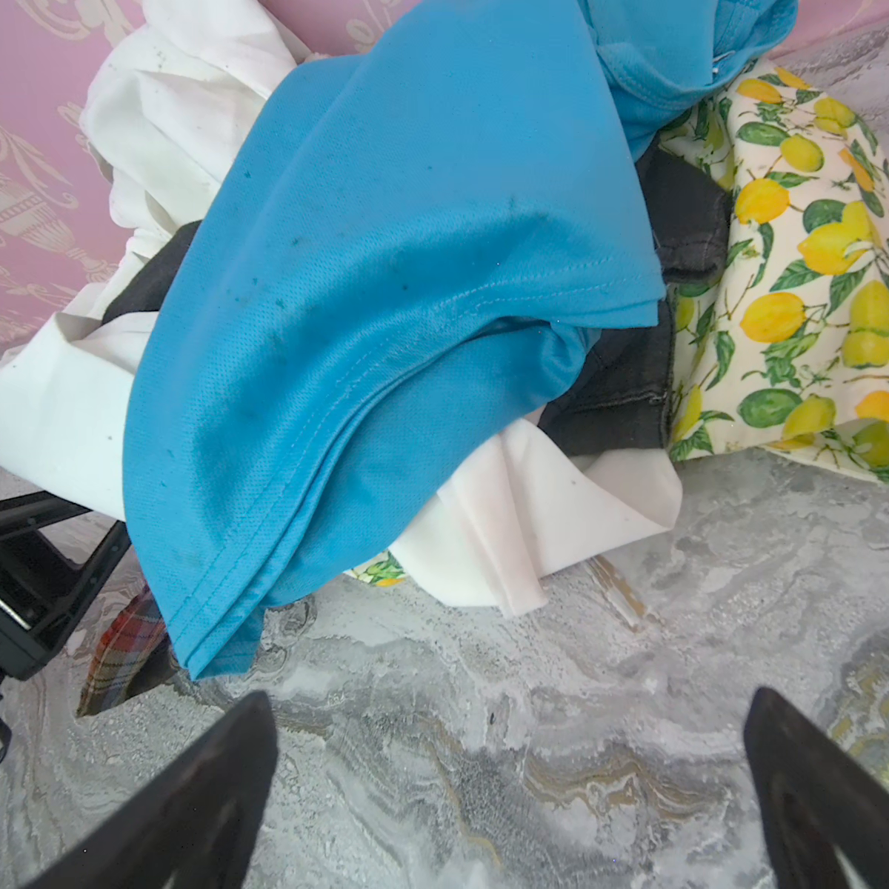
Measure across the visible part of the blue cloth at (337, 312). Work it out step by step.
Physical size ≈ 25.3 cm
Edges: (124, 494), (607, 83)
Size in the image = √((607 − 124)² + (494 − 83)²) = 634 px
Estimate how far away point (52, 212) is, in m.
0.473
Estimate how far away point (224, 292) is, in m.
0.186
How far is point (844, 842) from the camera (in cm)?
6.7
